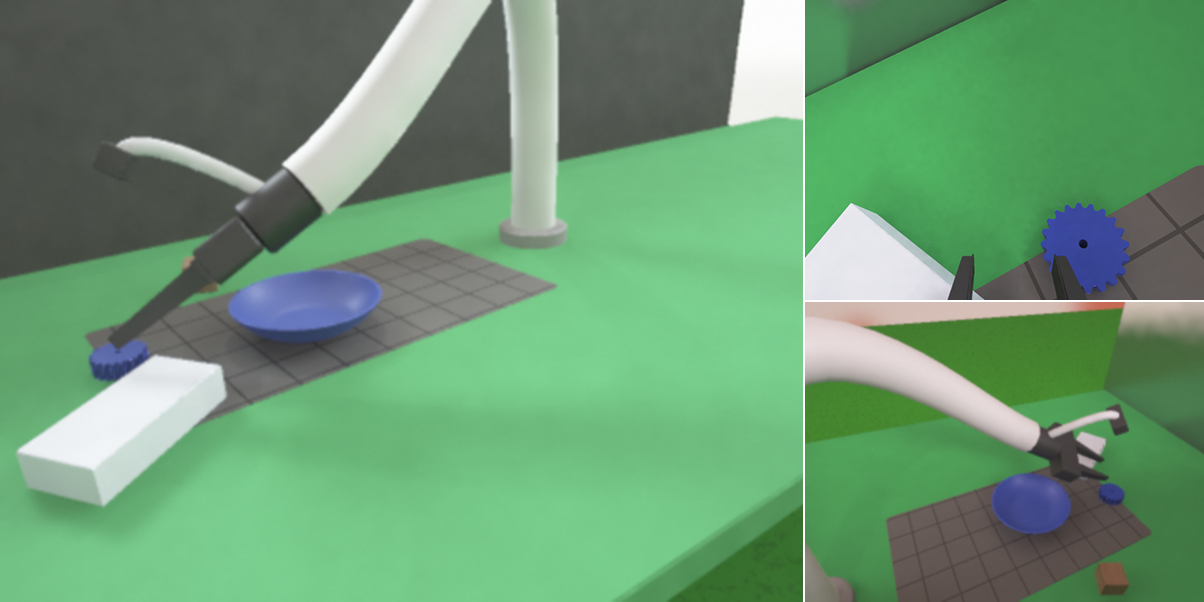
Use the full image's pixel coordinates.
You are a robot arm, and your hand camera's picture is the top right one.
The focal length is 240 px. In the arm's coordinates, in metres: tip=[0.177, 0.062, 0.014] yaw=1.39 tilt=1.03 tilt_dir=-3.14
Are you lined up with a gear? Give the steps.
Gear: pixel (1098, 240)
Going straight down, the gripper lands at: (1028, 271)
Error right in the image: about 0.045 m
Error up in the image: about 0.014 m
Image right, in the arm's axes = (cos(yaw), sin(yaw)) = (cos(1.39), sin(1.39)) = (0.180, 0.984)
Image up, in the arm's axes = (-sin(yaw), cos(yaw)) = (-0.984, 0.180)
Move = error right * image right + error up * image up = 0.045 * (0.180, 0.984) + 0.014 * (-0.984, 0.180) = (-0.006, 0.047) m
New position = tip + move = (0.177, 0.062) + (-0.006, 0.047) = (0.171, 0.109) m
Length of the move = sqrt((-0.006)^2 + 0.047^2) = 0.047 m
Lined up (within 0.02 m)? 0.047 >= 0.02, so no
